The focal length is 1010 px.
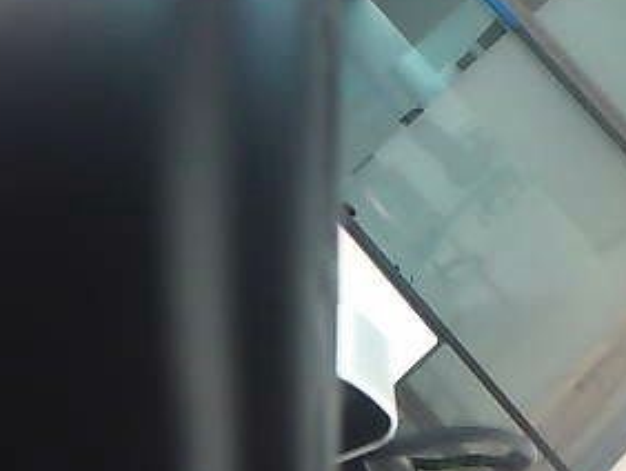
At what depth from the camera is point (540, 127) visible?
8.773ft

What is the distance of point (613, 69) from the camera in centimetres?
268.7

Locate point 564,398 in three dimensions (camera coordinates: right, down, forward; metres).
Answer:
(0.653, 0.421, 2.635)

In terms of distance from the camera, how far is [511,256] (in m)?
2.660

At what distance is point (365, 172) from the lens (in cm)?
266.9

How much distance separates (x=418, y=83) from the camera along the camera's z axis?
267.5 centimetres

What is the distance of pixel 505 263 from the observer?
8.726 feet

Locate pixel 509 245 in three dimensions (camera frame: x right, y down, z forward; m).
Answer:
(0.520, 0.027, 2.662)

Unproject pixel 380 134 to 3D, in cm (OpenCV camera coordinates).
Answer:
(18.0, -26.9, 267.0)

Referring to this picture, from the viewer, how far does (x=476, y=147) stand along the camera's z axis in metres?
2.673

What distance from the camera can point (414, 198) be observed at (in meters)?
2.668

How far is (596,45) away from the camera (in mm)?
2691
